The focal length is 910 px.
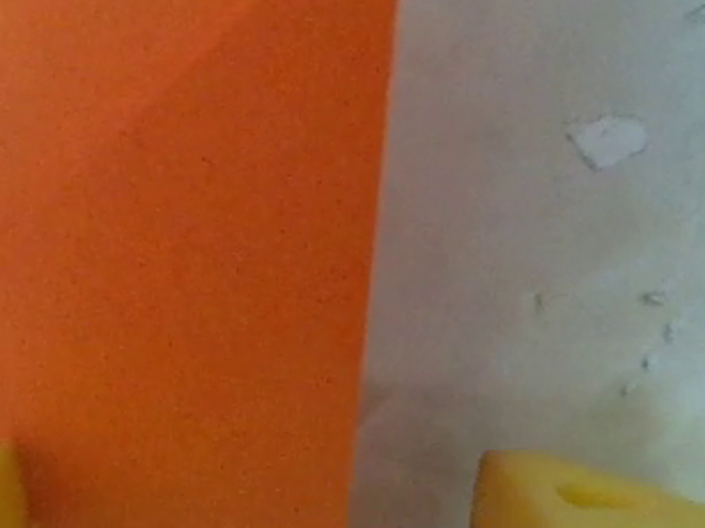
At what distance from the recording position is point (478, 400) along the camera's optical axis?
108 mm

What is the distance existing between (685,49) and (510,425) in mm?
45

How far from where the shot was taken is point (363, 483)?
113mm

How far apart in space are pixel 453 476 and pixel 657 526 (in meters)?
0.033

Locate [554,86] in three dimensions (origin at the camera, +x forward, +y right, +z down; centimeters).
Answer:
(10.0, 2.2, -2.0)

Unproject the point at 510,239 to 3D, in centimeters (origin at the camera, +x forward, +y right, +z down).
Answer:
(10.4, 1.7, -0.3)

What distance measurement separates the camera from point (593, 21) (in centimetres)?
9.8

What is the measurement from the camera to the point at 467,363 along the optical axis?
0.107m

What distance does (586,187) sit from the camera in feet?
0.331

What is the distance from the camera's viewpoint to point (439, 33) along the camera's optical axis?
0.102 m

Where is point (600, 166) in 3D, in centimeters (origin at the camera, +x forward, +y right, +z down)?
(10.0, 2.6, -1.1)

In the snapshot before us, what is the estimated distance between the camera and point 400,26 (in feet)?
0.337

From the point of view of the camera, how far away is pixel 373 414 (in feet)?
0.365

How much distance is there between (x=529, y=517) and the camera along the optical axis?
0.083 meters

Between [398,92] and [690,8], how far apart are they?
1.24 inches
